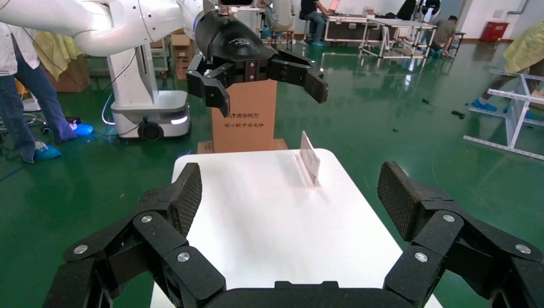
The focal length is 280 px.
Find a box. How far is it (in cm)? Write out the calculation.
Position in the image: (242, 133)
Opposite edges: (212, 118), (274, 114)
Span in pixels = sqrt((274 - 212)^2 + (118 - 114)^2) = 62 px
Physical span ≈ 36.6 cm
Distance from the camera = focal length * physical span / span in pixels = 280 * 36.6 / 62 = 165.3 cm
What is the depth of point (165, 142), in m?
2.466
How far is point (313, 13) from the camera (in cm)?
548.0
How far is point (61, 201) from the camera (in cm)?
185.6
